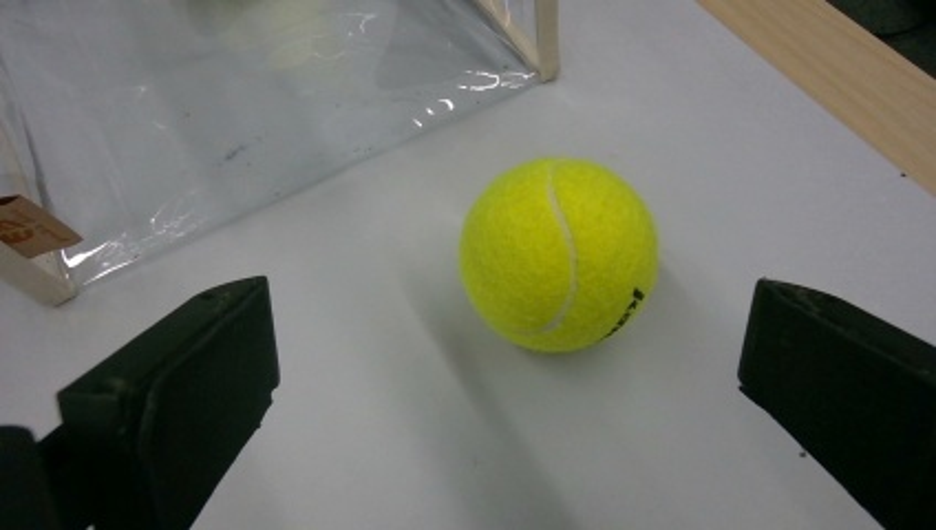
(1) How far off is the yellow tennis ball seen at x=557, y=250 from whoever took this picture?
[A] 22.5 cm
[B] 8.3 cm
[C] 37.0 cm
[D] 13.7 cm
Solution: D
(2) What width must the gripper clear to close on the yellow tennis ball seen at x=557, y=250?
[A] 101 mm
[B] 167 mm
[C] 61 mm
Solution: C
